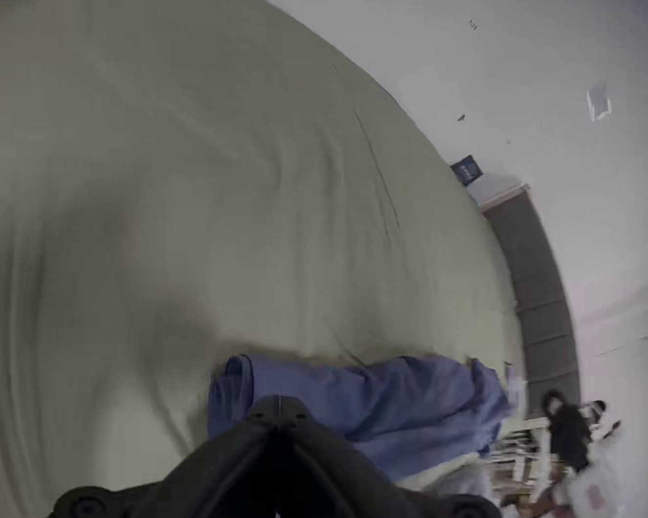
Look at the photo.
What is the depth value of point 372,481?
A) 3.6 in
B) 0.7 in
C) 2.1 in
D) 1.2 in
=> C
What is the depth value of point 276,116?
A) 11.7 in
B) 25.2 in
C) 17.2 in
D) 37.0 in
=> A
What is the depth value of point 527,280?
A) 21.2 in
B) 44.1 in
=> B
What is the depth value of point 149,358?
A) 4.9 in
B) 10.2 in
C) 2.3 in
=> A
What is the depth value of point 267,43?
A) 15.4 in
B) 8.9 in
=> A
